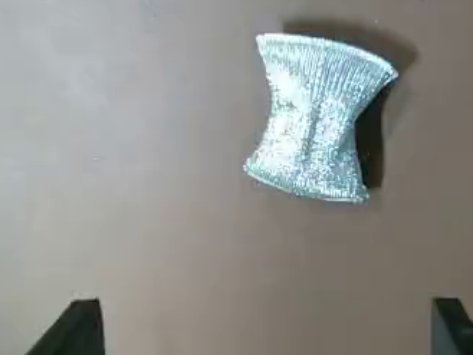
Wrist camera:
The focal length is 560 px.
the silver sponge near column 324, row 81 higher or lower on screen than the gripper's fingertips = higher
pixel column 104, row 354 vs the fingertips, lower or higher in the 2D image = lower
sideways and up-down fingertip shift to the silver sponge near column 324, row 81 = right: 2.2 centimeters / up: 4.8 centimeters
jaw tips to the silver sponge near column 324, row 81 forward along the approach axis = 21.6 centimeters
